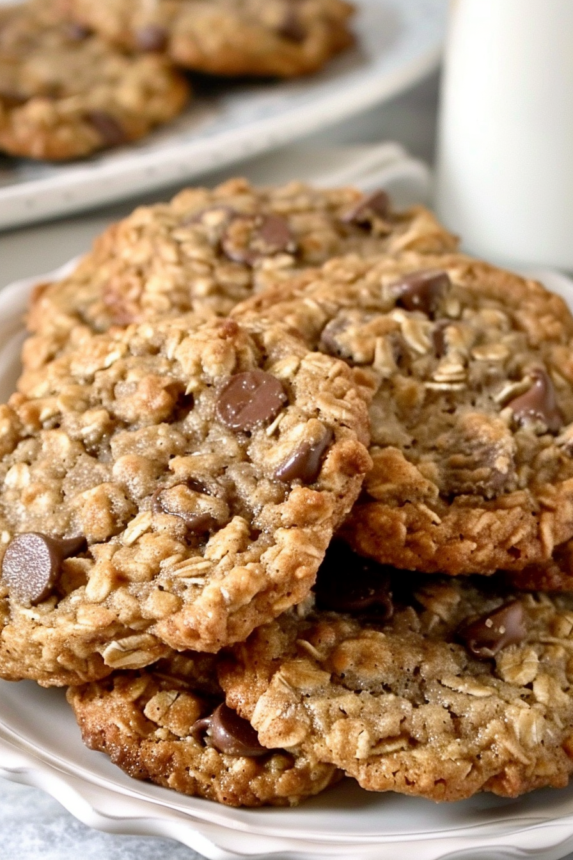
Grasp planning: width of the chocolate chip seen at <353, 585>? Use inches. 0.5in.
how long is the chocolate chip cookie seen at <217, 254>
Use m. 0.080m.
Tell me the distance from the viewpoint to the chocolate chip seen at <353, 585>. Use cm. 24.5cm.
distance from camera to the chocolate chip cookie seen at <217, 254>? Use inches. 11.9in.
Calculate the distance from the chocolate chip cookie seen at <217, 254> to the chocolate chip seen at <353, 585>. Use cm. 8.5cm.
